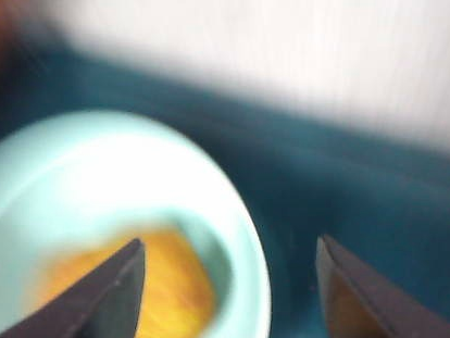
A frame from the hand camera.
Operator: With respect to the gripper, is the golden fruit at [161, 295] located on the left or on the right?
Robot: Left
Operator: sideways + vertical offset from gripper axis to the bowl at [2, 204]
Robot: Left 10.5 centimeters and down 3.9 centimeters
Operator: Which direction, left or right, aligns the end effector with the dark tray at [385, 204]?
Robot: Right
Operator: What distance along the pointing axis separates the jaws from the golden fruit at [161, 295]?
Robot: 5.3 centimeters
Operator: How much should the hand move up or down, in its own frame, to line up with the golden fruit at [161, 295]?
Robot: Down 5.5 centimeters
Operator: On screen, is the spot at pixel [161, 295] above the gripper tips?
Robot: No
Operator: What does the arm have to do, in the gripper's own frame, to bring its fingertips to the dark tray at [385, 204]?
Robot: Right 7.3 centimeters, down 4.2 centimeters and forward 10.1 centimeters
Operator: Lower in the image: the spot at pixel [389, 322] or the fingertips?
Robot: The spot at pixel [389, 322]
